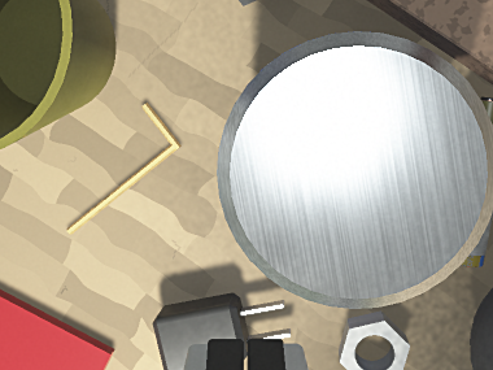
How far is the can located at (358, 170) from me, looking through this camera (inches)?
7.0 in.
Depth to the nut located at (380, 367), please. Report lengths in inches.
11.3 in.
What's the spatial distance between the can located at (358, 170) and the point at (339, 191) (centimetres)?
0.7 cm.
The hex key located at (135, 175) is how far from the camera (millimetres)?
293 mm.
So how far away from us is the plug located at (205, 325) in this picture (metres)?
0.281 m.
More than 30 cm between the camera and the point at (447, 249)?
Nope.
